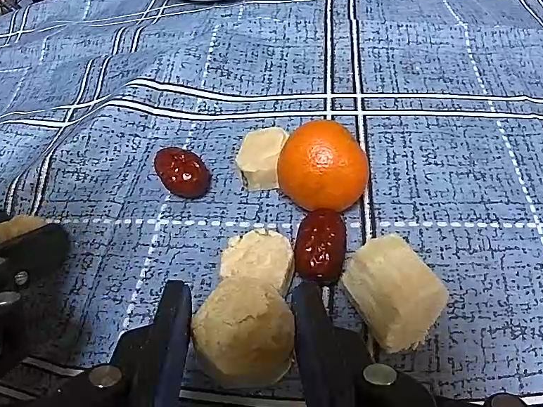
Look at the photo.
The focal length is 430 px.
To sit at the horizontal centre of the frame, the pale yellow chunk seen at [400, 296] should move left.
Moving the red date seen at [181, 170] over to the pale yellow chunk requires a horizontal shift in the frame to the right.
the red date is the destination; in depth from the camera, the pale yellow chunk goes farther
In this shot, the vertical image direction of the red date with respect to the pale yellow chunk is up.
